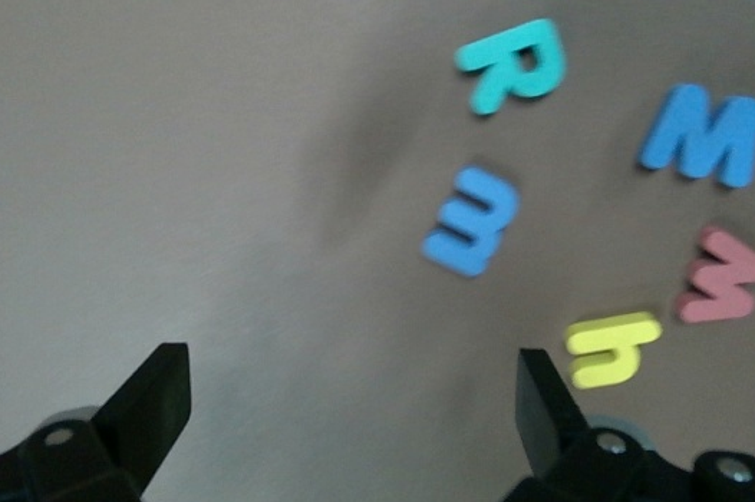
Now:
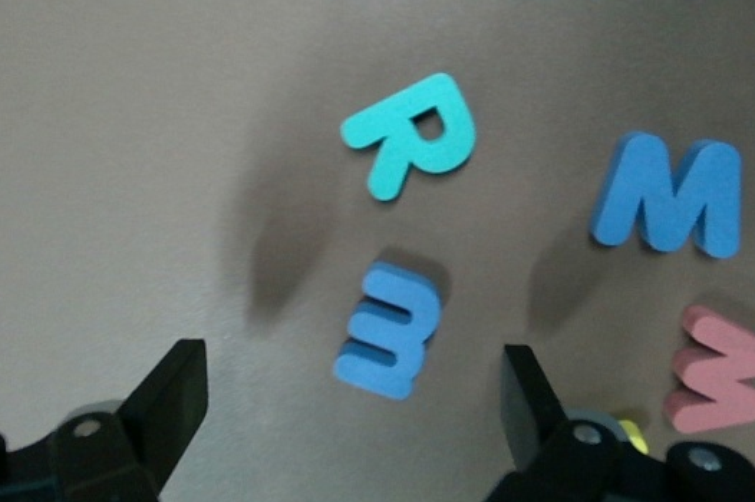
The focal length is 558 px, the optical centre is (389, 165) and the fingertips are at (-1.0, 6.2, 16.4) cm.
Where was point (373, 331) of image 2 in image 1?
[459, 219]
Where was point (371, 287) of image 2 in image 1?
[461, 183]
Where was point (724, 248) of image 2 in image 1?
[739, 180]
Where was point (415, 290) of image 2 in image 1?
[498, 189]
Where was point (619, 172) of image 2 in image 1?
[667, 113]
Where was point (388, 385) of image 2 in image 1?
[466, 263]
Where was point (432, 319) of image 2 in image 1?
[509, 213]
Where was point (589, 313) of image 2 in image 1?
[629, 222]
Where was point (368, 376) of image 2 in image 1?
[450, 254]
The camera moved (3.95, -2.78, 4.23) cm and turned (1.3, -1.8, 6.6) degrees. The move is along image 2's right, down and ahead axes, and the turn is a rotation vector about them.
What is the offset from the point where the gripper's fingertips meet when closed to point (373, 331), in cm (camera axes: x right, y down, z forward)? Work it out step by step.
In image 1: (459, 219)
Lens distortion: small
Corrected for the turn = (459, 219) rotated by (-1.3, 1.8, -6.6) degrees = (484, 223)
Disparity in x = 484 - 373 = 111 px
Pixels from centre = 484 - 389 = 95 px
Depth = (focal length * move right - pixels from centre * move ahead) / disparity = (558 * 3.95 - 95 * 4.23) / 111 = (2204.1 - 401.85) / 111 = 1802.25 / 111 = 16.2 cm
Right of the camera = (x - centre x) * depth / focal length = (373 - 389) * 16.2 / 558 = -0.5 cm
Down from the camera = (y - centre y) * depth / focal length = (331 - 165) * 16.2 / 558 = 4.8 cm
Offset = (right, down, depth) - fingertips = (-0.5, 4.8, 16.2) - (-1.0, 6.2, 16.4) = (0.5, -1.4, -0.2) cm
Between the fingers? maybe
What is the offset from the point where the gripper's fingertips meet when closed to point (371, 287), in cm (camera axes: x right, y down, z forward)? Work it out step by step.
In image 1: (461, 183)
Lens distortion: small
Corrected for the turn = (461, 183) rotated by (-1.3, 1.8, -6.6) degrees = (481, 186)
Disparity in x = 481 - 371 = 110 px
Pixels from centre = 481 - 389 = 92 px
Depth = (focal length * move right - pixels from centre * move ahead) / disparity = (558 * 3.95 - 92 * 4.23) / 110 = (2204.1 - 389.16) / 110 = 1814.94 / 110 = 16.5 cm
Right of the camera = (x - centre x) * depth / focal length = (371 - 389) * 16.5 / 558 = -0.5 cm
Down from the camera = (y - centre y) * depth / focal length = (287 - 165) * 16.5 / 558 = 3.6 cm
Offset = (right, down, depth) - fingertips = (-0.5, 3.6, 16.5) - (-1.0, 6.2, 16.4) = (0.5, -2.6, 0.1) cm
Between the fingers? no
